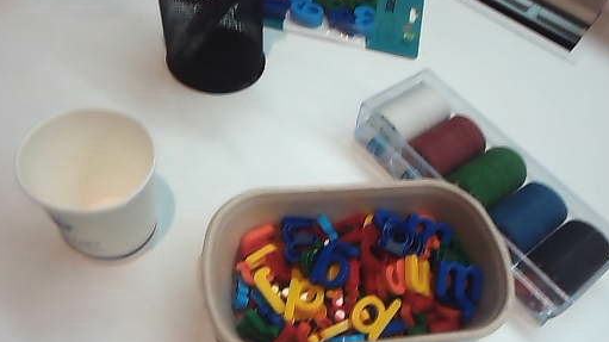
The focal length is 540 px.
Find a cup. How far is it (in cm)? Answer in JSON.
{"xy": [86, 163], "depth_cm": 34.6}
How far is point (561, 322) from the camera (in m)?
0.381
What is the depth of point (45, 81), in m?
0.437
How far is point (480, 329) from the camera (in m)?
0.315
